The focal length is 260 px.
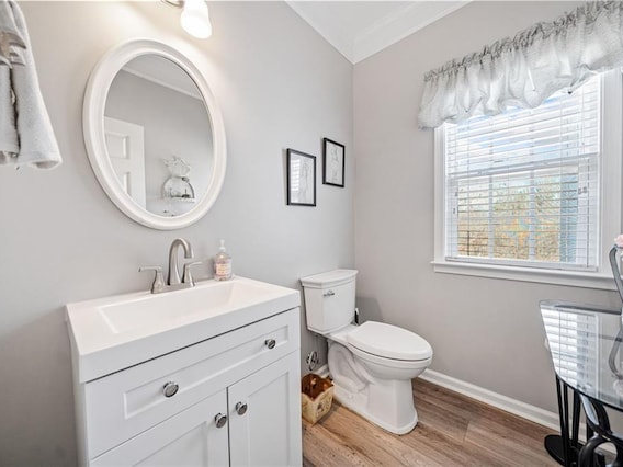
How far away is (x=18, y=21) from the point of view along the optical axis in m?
0.48

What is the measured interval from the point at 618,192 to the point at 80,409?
225cm

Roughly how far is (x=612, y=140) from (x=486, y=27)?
3.08 ft

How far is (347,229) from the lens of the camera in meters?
2.16

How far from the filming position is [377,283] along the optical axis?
2.10 m

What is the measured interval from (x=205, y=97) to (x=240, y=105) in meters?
0.21

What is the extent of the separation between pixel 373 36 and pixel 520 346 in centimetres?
237

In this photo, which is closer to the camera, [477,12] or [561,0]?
[561,0]

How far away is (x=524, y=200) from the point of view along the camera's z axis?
1.51 m

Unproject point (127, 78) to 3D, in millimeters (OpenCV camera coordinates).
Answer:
(-742, -628, 1048)

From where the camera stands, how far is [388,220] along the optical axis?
2019 mm

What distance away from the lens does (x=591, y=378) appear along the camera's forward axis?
678mm

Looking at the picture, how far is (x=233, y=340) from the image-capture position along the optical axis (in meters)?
0.85

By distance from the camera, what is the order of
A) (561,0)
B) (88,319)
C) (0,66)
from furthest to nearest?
(561,0) → (88,319) → (0,66)

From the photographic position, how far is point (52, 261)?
0.88m

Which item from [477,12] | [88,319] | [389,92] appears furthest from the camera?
[389,92]

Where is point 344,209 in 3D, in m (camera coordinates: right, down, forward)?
(0.28, -0.20, 2.13)

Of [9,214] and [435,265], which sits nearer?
[9,214]

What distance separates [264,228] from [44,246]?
36.0 inches

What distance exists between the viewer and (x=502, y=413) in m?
1.54

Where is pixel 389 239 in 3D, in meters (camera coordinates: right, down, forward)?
(0.61, 0.05, 2.02)

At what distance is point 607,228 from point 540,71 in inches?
33.7

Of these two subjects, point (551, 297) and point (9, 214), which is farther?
point (551, 297)
